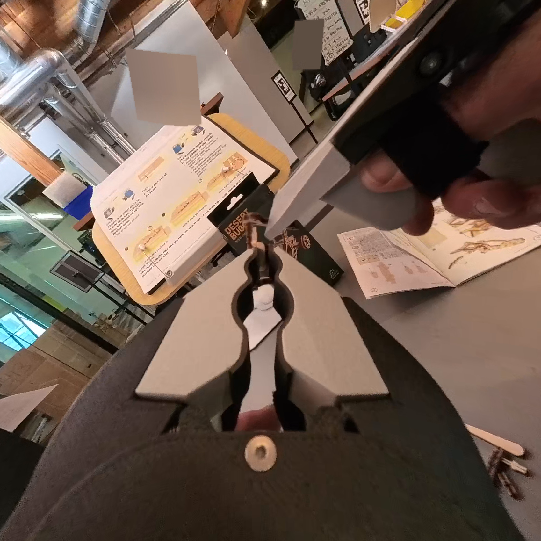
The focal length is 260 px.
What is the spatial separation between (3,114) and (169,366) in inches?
139.36

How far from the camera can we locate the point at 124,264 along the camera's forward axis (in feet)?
1.398

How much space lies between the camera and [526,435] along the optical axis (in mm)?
164

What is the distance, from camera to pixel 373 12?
2147 mm

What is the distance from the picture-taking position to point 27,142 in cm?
214.6

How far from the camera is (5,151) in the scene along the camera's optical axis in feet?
6.867

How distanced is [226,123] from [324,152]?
0.438 m

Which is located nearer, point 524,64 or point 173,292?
point 524,64

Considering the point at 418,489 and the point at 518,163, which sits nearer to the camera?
the point at 418,489

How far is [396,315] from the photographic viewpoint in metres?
0.288

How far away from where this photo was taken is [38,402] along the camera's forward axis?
0.546 m

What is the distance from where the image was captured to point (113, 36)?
11.204 feet

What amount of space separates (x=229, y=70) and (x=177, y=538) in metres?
5.447

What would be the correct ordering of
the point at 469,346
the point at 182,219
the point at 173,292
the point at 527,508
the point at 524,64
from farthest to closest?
the point at 182,219 > the point at 173,292 > the point at 469,346 > the point at 527,508 > the point at 524,64

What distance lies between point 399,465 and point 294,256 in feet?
1.103

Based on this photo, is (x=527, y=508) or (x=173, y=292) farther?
(x=173, y=292)

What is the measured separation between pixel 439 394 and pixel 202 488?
0.190 ft

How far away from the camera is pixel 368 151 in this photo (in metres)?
0.105

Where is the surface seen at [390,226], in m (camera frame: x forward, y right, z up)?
(0.133, 0.060, 0.022)

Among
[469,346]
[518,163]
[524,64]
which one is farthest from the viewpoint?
[469,346]

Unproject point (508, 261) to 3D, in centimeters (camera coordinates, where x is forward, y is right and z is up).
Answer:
(25.0, 22.4, 0.8)

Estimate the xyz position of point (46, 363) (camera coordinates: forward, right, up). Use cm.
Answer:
(258.3, -233.5, -97.4)

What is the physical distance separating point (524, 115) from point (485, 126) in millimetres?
11
